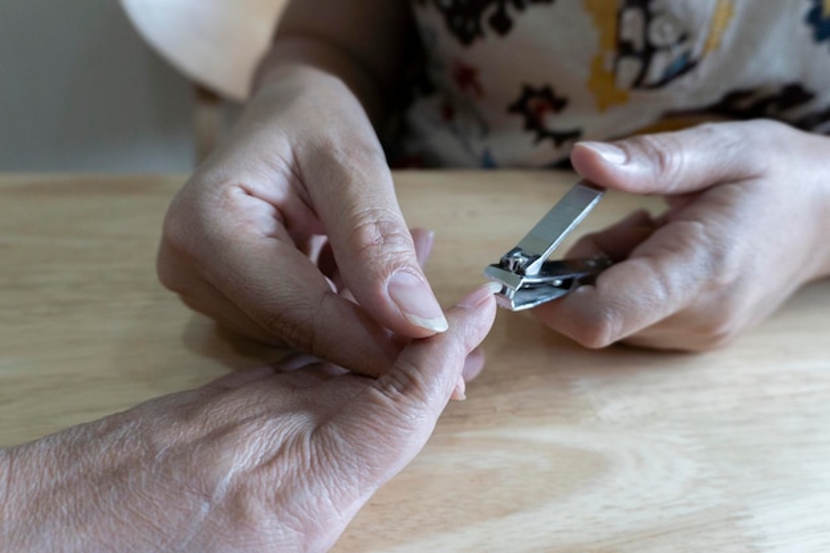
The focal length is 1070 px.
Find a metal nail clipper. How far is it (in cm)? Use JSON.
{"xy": [536, 251], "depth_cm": 31.6}
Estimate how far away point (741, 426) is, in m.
0.34
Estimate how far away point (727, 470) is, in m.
0.32
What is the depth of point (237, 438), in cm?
28.3
